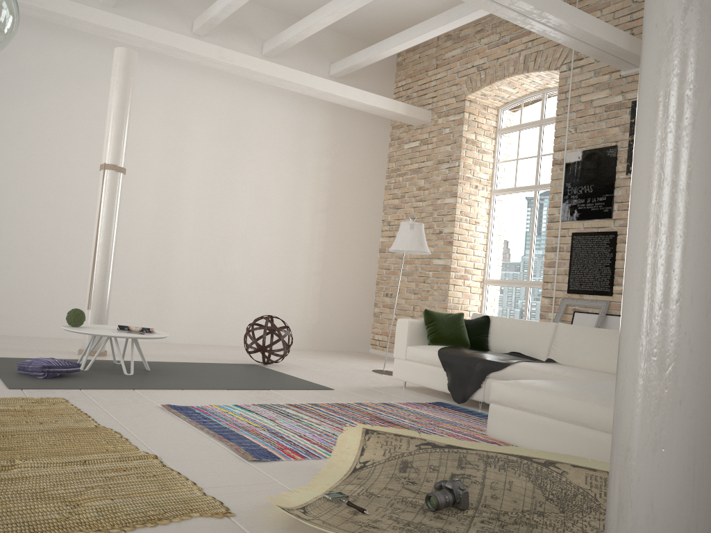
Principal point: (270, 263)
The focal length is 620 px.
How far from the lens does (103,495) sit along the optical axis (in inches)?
90.7

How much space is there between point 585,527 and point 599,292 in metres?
4.69

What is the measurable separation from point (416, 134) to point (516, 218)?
198 centimetres

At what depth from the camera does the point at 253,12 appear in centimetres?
863

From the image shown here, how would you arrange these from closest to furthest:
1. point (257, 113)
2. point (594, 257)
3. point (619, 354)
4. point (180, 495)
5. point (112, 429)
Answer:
point (619, 354) < point (180, 495) < point (112, 429) < point (594, 257) < point (257, 113)

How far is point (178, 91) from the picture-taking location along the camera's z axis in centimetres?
810

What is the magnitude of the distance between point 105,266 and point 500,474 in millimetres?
4409

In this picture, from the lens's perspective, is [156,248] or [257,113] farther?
[257,113]

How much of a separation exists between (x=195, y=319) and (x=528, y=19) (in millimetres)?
5189

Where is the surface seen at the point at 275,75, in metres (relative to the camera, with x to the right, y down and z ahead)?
(0.07, -2.36, 7.78)

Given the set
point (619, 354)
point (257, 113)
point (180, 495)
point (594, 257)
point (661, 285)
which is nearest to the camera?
point (661, 285)

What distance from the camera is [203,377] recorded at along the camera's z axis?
5359 mm

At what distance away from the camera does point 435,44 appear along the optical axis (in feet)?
30.1

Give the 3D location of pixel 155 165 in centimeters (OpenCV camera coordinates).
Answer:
(-147, -126, 797)

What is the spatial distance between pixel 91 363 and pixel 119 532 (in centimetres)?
326

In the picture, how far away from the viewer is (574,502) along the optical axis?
102 inches

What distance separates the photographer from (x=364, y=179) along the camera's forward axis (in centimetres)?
962

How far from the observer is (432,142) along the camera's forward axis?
8.99 m

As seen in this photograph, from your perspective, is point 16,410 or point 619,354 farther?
point 16,410

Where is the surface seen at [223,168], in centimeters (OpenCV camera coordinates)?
(-63, -130, 844)

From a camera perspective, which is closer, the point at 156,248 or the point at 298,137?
the point at 156,248

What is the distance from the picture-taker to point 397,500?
2595 mm

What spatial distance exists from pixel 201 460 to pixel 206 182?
5798 mm
